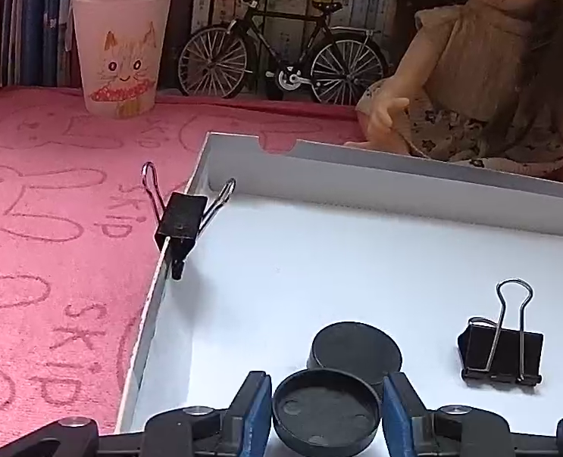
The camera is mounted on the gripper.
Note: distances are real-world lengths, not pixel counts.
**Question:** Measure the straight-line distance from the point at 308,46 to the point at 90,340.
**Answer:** about 32.3 cm

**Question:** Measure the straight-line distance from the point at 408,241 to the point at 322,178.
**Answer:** about 5.9 cm

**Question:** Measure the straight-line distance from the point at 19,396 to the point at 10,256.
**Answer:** about 8.8 cm

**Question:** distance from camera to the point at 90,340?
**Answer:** about 20.6 cm

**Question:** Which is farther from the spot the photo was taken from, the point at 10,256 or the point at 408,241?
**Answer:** the point at 408,241

